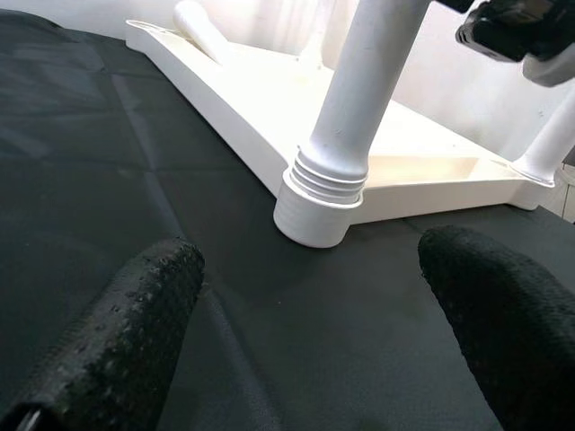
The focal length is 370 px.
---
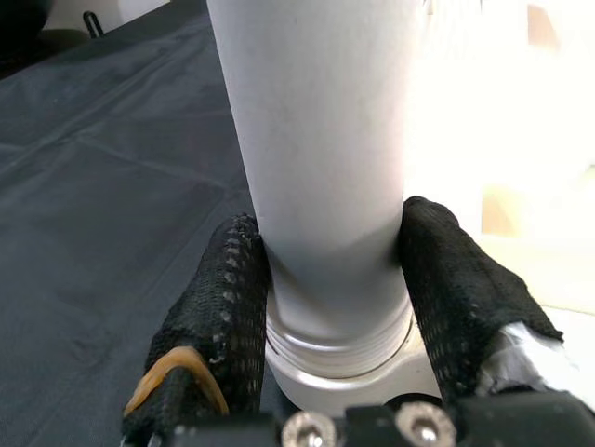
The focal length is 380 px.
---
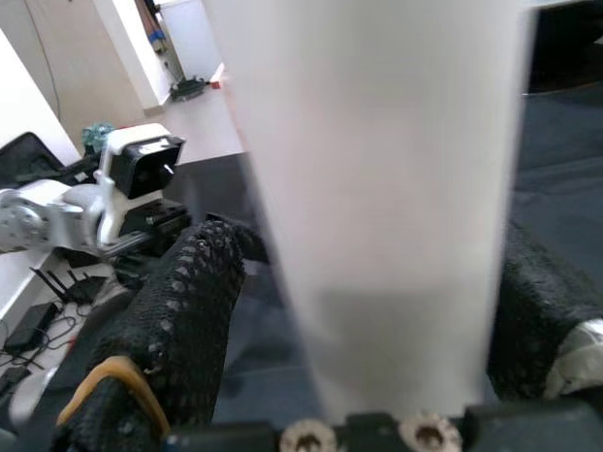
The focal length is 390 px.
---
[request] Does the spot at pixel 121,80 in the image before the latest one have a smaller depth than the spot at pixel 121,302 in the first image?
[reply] no
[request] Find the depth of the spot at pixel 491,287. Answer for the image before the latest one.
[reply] 6.2 centimetres
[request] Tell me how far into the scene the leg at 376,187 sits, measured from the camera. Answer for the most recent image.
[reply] 5.9 centimetres
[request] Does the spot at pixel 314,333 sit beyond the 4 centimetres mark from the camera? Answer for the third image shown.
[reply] yes
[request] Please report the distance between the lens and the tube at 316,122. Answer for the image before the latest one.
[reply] 6.4 centimetres
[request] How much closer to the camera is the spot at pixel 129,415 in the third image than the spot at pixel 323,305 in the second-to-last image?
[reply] 3.0 centimetres
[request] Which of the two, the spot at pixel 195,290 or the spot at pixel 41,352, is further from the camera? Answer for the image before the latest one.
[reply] the spot at pixel 41,352
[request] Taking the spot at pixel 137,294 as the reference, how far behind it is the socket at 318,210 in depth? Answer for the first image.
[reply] 15.2 centimetres
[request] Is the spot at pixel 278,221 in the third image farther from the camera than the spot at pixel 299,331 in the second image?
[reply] no
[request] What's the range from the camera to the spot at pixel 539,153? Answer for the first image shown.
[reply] 43.0 centimetres
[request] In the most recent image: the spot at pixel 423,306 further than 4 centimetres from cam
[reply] yes
